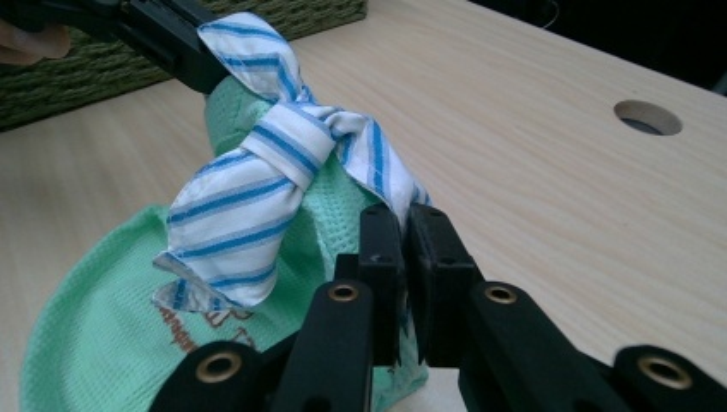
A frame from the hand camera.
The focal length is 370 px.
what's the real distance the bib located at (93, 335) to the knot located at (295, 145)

14.9 cm.

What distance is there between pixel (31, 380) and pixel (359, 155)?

16.1 cm.

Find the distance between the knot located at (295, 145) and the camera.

9.5 cm.

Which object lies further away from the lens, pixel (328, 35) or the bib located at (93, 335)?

Pixel (328, 35).

